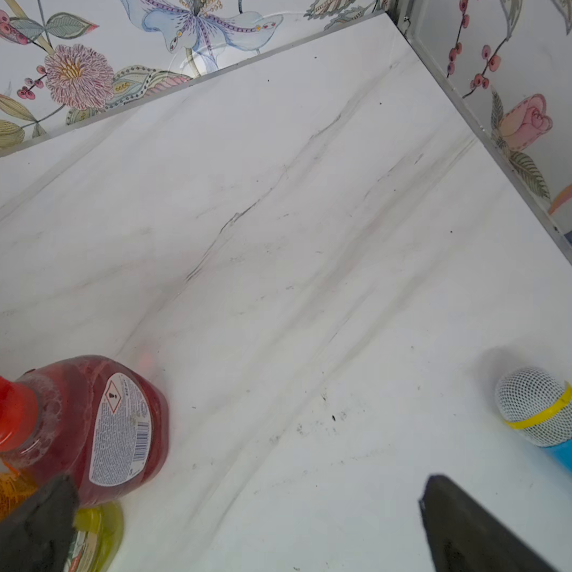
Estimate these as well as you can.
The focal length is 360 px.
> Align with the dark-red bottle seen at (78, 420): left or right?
It's left for the dark-red bottle seen at (78, 420).
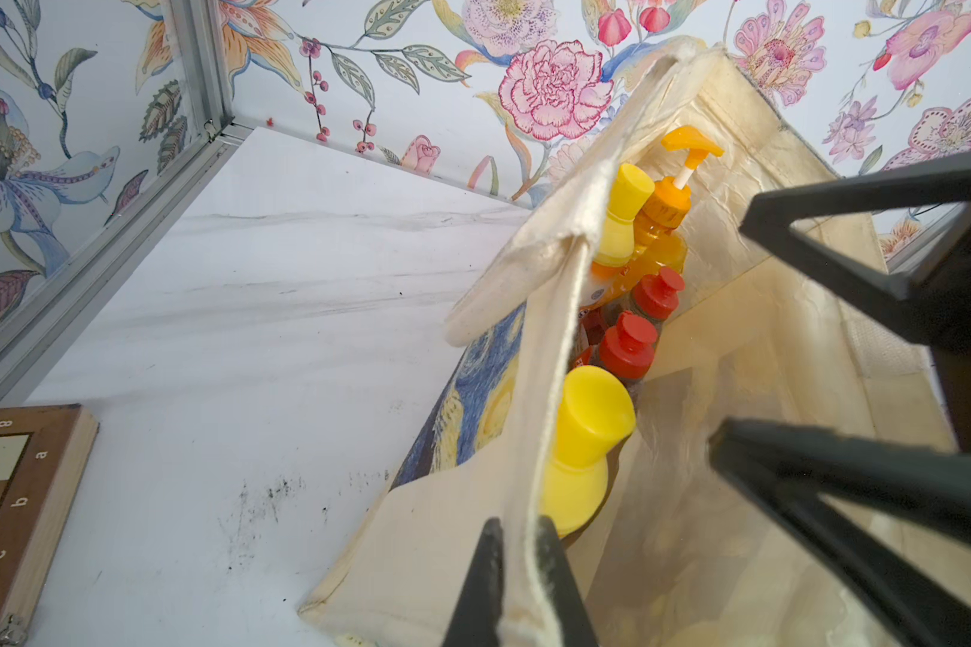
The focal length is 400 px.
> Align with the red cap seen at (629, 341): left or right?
It's right for the red cap seen at (629, 341).
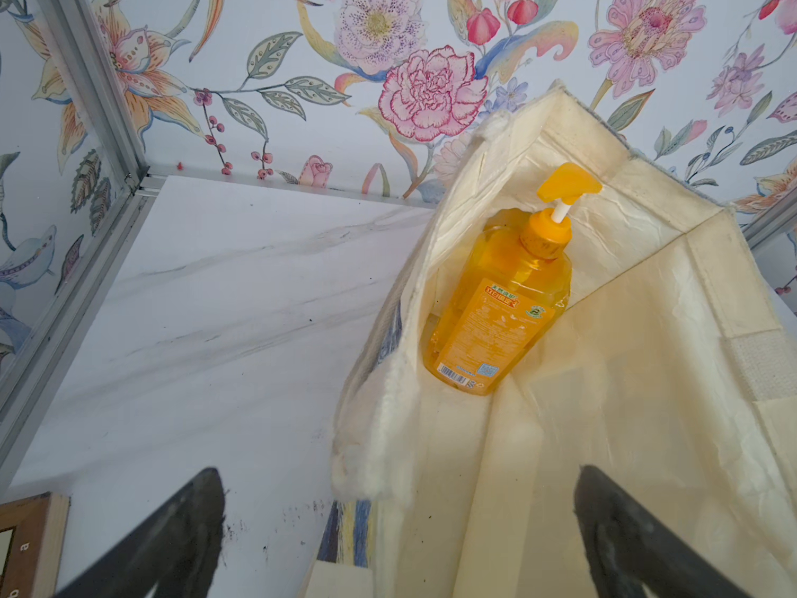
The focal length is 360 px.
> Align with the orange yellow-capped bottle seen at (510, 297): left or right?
It's right for the orange yellow-capped bottle seen at (510, 297).
